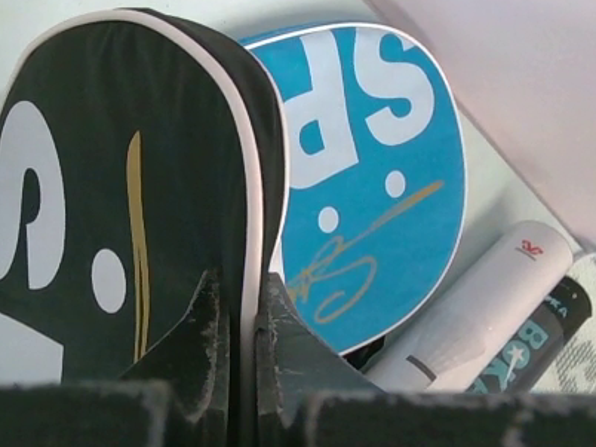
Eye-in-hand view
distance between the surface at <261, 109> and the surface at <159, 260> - 2.2 in.
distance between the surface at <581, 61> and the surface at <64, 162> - 15.3 in.
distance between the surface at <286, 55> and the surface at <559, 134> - 11.4 in.
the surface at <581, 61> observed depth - 17.1 in.
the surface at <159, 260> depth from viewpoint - 6.3 in.
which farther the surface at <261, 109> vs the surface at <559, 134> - The surface at <559, 134>.
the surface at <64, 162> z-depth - 7.5 in.
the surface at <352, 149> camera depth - 17.0 in.
